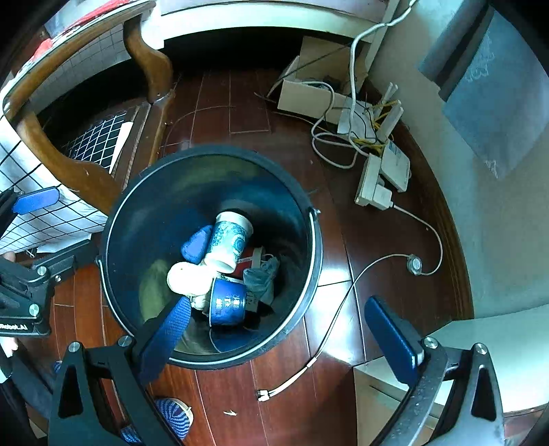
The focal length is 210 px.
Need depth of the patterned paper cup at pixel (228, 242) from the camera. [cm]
32cm from the camera.
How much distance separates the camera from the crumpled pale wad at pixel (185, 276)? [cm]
Roughly 30cm from the viewpoint.
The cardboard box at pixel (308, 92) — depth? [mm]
Around 503mm.
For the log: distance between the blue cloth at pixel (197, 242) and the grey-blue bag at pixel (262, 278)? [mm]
Best guess: 124mm.
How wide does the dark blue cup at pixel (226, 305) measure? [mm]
54mm
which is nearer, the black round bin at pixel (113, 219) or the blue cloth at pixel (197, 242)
The black round bin is closer to the camera.
